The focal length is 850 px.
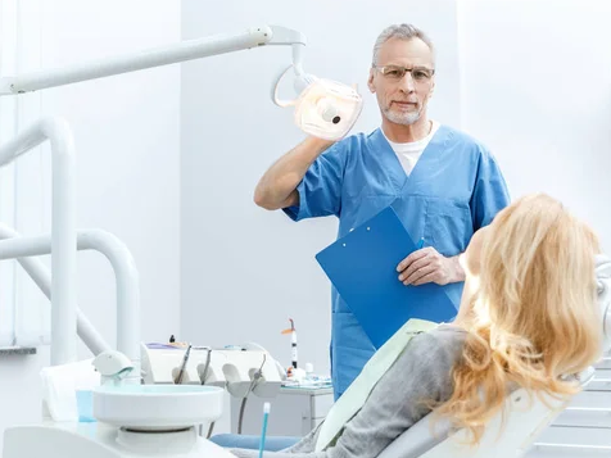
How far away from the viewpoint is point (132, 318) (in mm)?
1582

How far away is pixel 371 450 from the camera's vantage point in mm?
1226

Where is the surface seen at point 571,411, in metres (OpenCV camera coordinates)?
(0.92, 0.63, 2.98)

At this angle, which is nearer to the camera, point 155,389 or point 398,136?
point 155,389

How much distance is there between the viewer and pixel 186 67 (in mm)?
4112

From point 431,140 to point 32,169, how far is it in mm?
1794

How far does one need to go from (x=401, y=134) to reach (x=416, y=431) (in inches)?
40.9

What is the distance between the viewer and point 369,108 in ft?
11.9

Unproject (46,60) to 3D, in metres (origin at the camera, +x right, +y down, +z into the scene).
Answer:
(-1.04, -0.67, 3.39)

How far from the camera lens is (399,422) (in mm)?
1211

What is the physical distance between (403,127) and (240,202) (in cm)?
190

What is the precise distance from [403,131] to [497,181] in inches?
10.1

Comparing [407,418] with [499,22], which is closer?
[407,418]

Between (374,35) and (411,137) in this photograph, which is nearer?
(411,137)

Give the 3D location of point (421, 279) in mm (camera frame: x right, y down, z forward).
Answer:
(237, 102, 1750)

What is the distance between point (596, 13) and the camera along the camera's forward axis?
3530 mm

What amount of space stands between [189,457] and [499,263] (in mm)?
513

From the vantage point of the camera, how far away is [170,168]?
403cm

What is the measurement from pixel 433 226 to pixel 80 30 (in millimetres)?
2200

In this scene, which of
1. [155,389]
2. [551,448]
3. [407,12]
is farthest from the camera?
[407,12]

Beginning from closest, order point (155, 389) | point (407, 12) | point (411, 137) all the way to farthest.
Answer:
point (155, 389)
point (411, 137)
point (407, 12)

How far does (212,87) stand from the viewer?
13.2 feet

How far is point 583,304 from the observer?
3.91 feet
